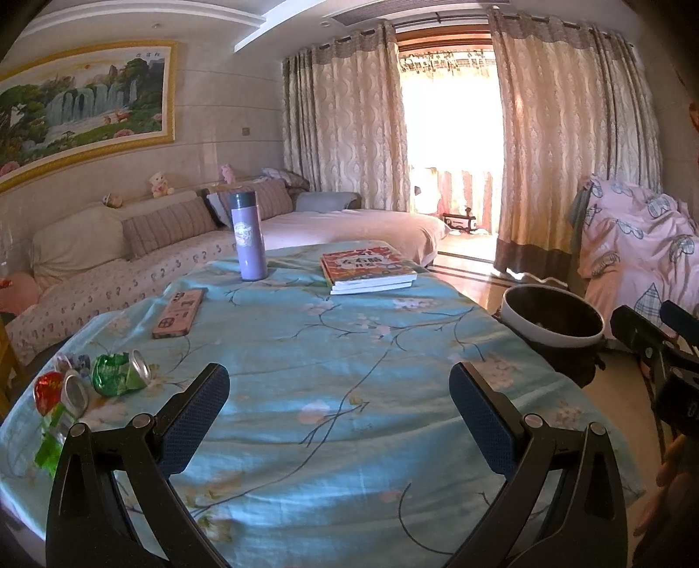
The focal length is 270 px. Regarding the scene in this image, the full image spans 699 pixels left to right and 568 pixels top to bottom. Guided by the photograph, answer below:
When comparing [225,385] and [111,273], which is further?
[111,273]

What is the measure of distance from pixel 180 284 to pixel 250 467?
0.496 m

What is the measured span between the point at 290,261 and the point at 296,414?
48.5 centimetres

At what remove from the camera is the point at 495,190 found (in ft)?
8.634

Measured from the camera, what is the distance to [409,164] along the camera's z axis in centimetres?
203.1

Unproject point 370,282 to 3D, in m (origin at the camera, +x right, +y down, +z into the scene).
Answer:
(0.061, -0.010, 0.481)

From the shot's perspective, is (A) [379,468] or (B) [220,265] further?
(B) [220,265]

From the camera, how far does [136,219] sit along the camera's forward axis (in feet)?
4.961

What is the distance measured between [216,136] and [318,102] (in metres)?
1.058

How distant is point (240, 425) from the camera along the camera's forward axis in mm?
229

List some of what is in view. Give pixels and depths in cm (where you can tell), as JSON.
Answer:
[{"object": "crushed red can", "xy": [56, 392]}, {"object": "phone", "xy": [179, 313], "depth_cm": 43.8}, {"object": "crushed green can", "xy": [120, 374], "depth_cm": 24.5}, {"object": "table", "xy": [350, 350], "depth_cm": 34.0}]

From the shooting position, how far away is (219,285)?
54.5 cm

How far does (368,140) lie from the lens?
2.129 m

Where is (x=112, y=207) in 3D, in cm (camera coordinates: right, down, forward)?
(-164.2, -58.8, 140.0)

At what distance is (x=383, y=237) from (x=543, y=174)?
4.461 feet

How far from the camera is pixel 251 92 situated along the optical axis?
2.185 metres

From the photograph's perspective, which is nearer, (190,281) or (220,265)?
(190,281)

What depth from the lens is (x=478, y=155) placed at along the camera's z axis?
100.36 inches
